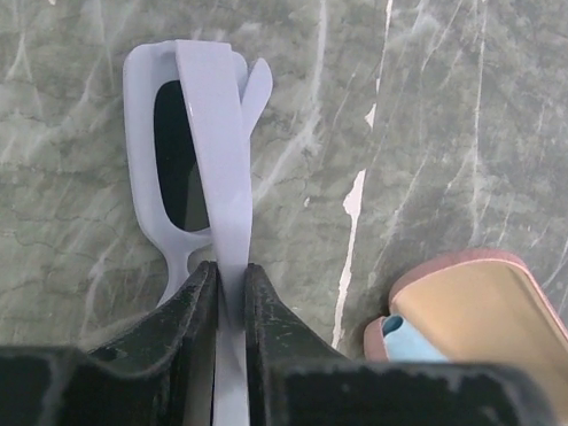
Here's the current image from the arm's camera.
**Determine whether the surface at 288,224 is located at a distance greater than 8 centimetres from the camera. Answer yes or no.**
yes

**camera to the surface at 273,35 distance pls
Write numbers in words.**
seventeen centimetres

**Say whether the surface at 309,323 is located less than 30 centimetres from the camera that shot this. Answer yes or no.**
yes

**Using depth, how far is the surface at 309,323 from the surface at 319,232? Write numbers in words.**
four centimetres

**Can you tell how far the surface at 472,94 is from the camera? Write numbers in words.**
twenty-four centimetres

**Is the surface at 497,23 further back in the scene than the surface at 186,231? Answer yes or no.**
yes

